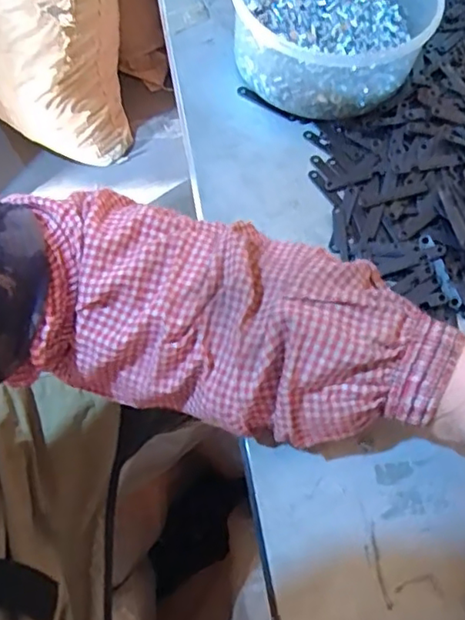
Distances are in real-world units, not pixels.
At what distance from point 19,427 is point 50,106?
0.934 meters

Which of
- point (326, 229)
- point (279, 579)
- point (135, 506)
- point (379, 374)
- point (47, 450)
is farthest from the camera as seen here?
point (135, 506)

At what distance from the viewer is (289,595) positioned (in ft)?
1.086

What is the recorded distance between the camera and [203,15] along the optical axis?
1.604 feet

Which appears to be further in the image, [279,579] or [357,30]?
[357,30]

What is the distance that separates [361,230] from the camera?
41.2cm

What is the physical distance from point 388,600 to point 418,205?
24.4 centimetres

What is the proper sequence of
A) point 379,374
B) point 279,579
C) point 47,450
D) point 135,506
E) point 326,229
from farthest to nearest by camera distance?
point 135,506
point 47,450
point 326,229
point 279,579
point 379,374

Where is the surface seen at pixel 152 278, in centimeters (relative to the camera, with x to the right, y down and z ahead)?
(-4.3, -1.8, 31.9)

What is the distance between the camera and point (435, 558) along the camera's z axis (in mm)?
341

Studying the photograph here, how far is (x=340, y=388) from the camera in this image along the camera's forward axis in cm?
30.4

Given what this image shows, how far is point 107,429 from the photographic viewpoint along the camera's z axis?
548mm

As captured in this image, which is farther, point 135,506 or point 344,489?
point 135,506

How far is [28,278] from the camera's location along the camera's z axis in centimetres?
29.9

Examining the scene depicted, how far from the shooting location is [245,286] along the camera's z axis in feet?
1.006

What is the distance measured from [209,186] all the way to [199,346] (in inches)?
5.92

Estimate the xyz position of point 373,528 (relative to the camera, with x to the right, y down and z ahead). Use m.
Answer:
(0.079, 0.122, 0.346)

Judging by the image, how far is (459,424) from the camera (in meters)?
0.297

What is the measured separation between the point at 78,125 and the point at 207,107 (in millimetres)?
930

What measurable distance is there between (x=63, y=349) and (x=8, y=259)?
73 mm

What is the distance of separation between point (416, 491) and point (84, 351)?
205 millimetres

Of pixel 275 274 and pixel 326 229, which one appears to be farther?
pixel 326 229

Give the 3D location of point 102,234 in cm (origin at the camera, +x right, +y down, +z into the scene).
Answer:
(-7.1, -4.2, 31.9)
